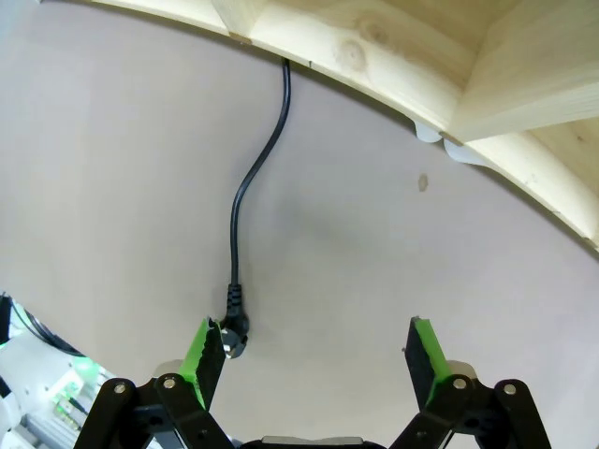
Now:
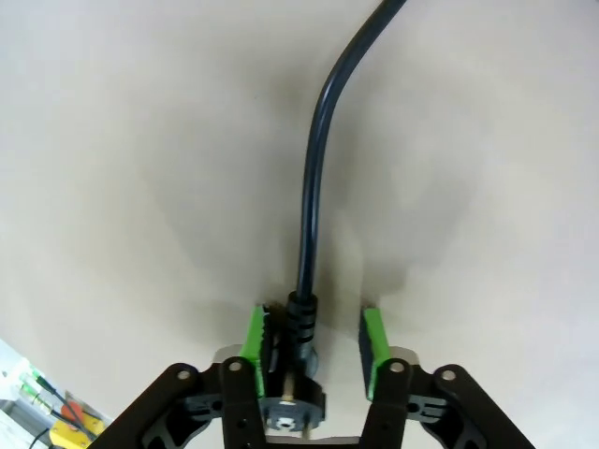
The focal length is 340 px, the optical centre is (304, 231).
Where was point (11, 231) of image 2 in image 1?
[92, 264]
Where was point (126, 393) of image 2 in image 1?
[151, 361]
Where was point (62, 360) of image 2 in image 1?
[111, 345]
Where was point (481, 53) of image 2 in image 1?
[302, 167]
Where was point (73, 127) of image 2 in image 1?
[135, 211]
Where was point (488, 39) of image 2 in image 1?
[305, 160]
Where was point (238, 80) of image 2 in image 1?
[207, 192]
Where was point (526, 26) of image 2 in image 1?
[325, 148]
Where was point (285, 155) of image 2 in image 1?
[227, 221]
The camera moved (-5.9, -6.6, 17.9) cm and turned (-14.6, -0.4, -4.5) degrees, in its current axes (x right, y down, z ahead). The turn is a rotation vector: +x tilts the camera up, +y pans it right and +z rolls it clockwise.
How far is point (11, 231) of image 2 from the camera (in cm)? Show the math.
In image 1: (92, 264)
Lens distortion: too large to triangulate
Estimated depth ≈ 15.0 cm
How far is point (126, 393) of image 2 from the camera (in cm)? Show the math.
In image 1: (151, 361)
Lens distortion: too large to triangulate
Estimated depth ≈ 19.0 cm
